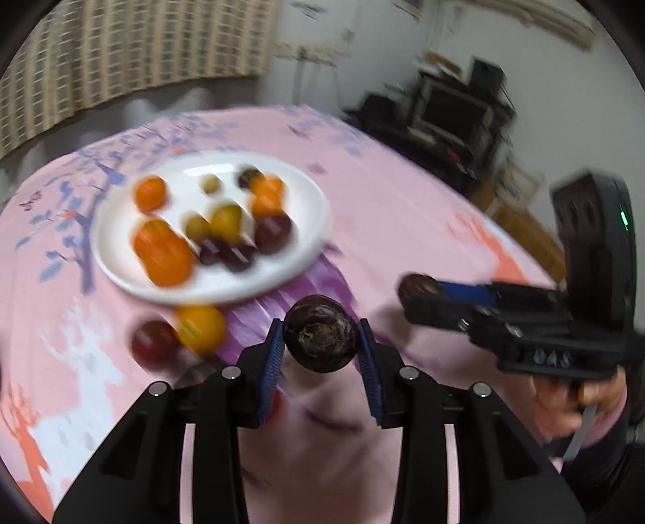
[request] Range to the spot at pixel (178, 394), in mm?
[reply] That's 66 mm.
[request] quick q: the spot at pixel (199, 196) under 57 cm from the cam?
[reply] yep
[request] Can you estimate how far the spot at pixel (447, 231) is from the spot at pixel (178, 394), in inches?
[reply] That's roughly 13.6 in.
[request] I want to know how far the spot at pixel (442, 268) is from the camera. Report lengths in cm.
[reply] That's 26.1 cm.
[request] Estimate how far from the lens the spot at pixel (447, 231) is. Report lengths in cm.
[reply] Depth: 31.2 cm.
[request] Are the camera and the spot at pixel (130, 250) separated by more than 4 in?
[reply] yep
